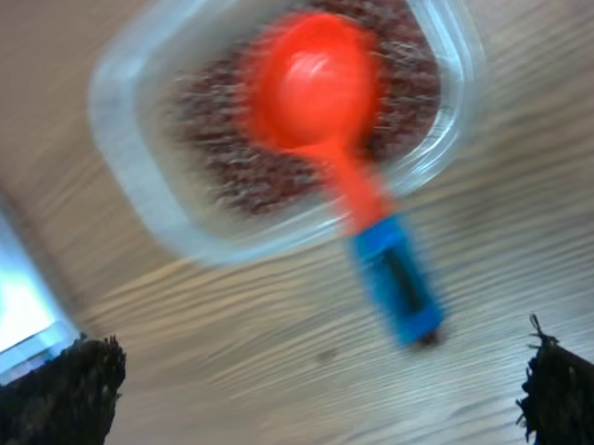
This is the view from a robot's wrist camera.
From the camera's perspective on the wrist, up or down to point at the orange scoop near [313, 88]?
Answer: Up.
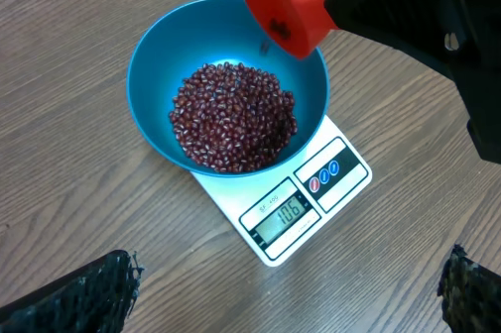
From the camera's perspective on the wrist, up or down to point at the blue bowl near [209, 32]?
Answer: Up.
